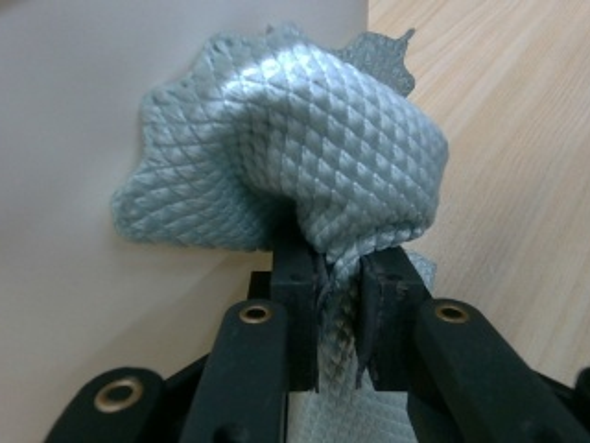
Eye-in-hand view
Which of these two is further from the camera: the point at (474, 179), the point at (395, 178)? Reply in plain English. I'd go with the point at (474, 179).
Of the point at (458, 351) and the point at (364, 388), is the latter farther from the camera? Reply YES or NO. YES
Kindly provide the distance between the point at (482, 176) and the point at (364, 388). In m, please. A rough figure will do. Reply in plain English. About 0.15m, straight-line.
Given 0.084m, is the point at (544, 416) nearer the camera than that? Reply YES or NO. YES
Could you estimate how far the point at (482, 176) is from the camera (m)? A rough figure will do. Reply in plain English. I'd say 0.20m.
